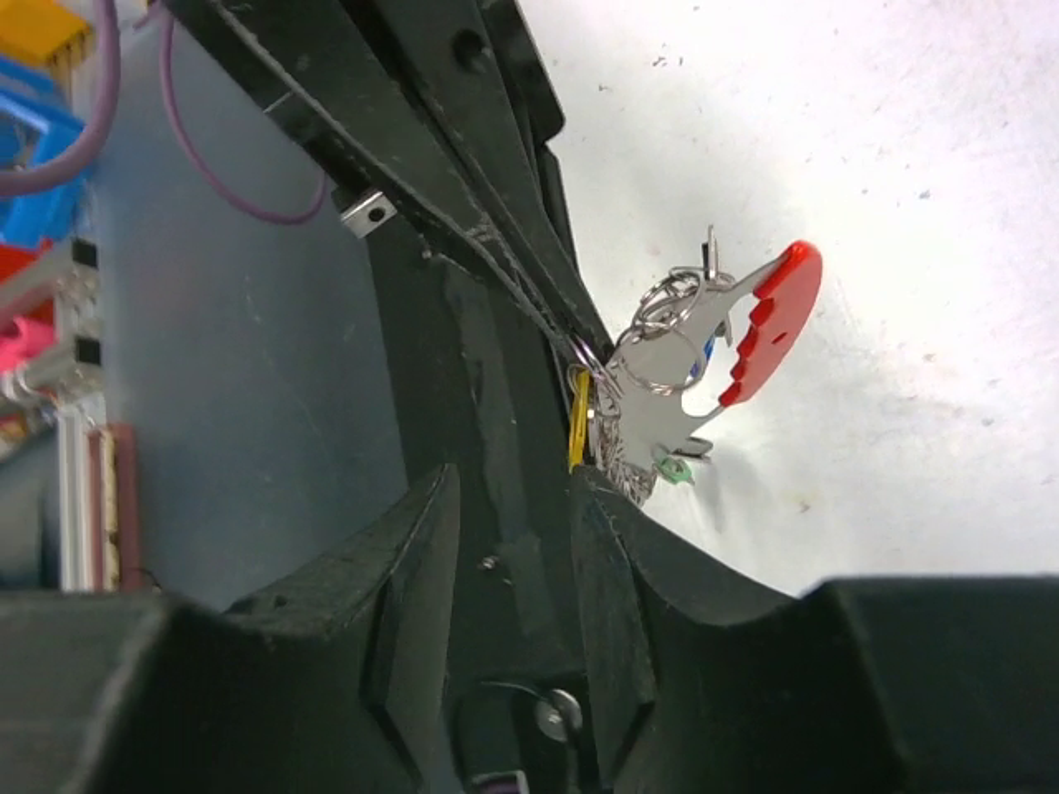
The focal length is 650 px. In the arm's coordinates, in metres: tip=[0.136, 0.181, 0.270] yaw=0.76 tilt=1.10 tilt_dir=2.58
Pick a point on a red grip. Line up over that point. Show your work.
Red grip: pixel (788, 293)
Spot straight below the gripper: (716, 499)
Offset right in the picture ~ 0.057 m
Offset up in the picture ~ 0.060 m
Picture right, in the arm's axes = (cos(yaw), sin(yaw)) = (cos(0.76), sin(0.76)) = (0.725, 0.689)
Picture up, in the arm's axes = (-sin(yaw), cos(yaw)) = (-0.689, 0.725)
Move = offset right * picture right + offset up * picture up = 0.057 * (0.725, 0.689) + 0.060 * (-0.689, 0.725) = (0.000, 0.083) m
New position = tip + move = (0.136, 0.181) + (0.000, 0.083) = (0.136, 0.264) m
Length of the move = sqrt(0.000**2 + 0.083**2) = 0.083 m
Lined up already (within 0.02 m)? 0.083 >= 0.02, so no
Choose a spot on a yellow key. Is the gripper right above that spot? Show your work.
Yellow key: pixel (583, 414)
Spot straight below the gripper: (716, 499)
Offset right in the picture ~ 0.004 m
Offset up in the picture ~ 0.018 m
Picture right, in the arm's axes = (cos(yaw), sin(yaw)) = (cos(0.76), sin(0.76)) = (0.725, 0.689)
Picture up, in the arm's axes = (-sin(yaw), cos(yaw)) = (-0.689, 0.725)
Move = offset right * picture right + offset up * picture up = 0.004 * (0.725, 0.689) + 0.018 * (-0.689, 0.725) = (-0.010, 0.016) m
New position = tip + move = (0.136, 0.181) + (-0.010, 0.016) = (0.126, 0.197) m
Length of the move = sqrt((-0.010)**2 + 0.016**2) = 0.019 m
Lined up (within 0.02 m)? 0.019 < 0.02, so yes
